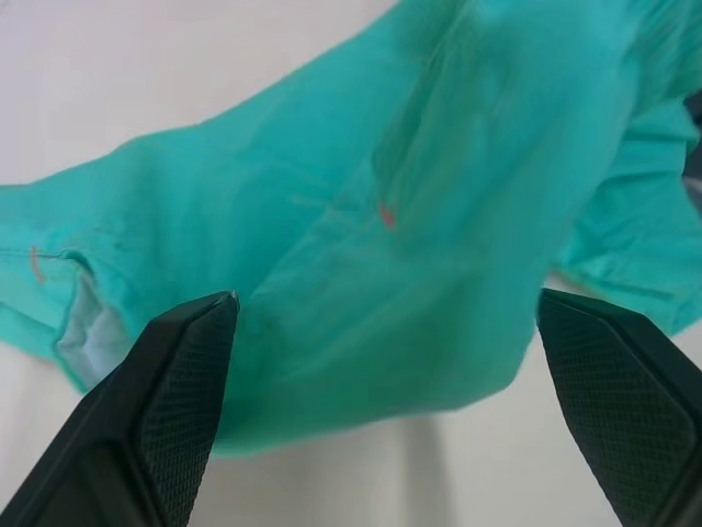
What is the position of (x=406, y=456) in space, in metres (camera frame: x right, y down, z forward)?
(0.018, 0.062, 0.141)

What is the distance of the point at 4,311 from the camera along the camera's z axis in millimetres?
132

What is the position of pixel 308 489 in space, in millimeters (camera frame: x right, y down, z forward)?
(-13, 66, 128)

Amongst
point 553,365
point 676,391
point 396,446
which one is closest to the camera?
point 676,391

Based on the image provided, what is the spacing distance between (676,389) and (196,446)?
76mm

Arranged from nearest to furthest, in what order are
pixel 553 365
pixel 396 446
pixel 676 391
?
pixel 676 391 < pixel 553 365 < pixel 396 446

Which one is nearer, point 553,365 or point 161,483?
point 161,483

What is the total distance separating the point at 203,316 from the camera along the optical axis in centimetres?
8.0

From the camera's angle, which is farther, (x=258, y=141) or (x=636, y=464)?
(x=258, y=141)

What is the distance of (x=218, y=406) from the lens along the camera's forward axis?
0.09 metres

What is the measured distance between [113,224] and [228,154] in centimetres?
5.1

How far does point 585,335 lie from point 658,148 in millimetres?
135

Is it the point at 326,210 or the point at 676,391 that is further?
the point at 326,210

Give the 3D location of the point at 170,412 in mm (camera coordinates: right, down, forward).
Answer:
(-28, 22, 66)

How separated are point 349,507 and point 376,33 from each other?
19.7 cm

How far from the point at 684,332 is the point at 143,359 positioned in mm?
184

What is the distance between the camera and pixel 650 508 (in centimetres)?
6.4

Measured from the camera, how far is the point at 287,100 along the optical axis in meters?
0.18

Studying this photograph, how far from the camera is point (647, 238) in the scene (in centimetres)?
16.4

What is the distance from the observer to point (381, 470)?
13.8 centimetres

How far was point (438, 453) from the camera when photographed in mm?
141

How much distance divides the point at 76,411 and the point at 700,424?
0.09 metres

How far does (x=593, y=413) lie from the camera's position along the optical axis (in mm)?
78
